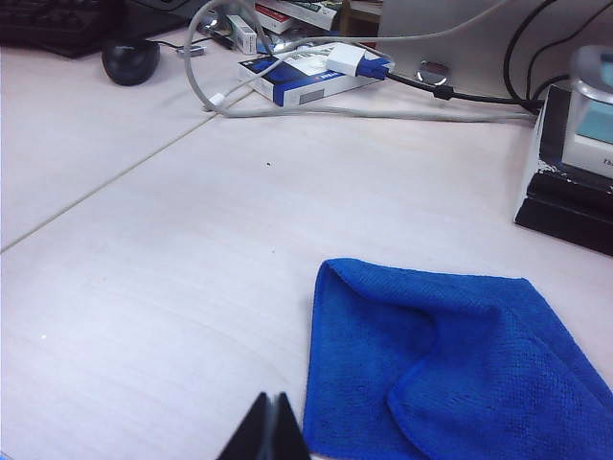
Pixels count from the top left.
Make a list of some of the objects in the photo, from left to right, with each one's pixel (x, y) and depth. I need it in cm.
1. black keyboard: [51, 22], 55.2 cm
2. black computer mouse: [128, 61], 51.2 cm
3. small white box: [245, 38], 62.1 cm
4. blue and white box: [304, 78], 52.8 cm
5. small white box: [345, 58], 54.8 cm
6. blue cloth: [405, 364], 25.1 cm
7. black cable: [444, 92], 54.2 cm
8. black cable: [507, 80], 53.7 cm
9. black box: [570, 203], 35.5 cm

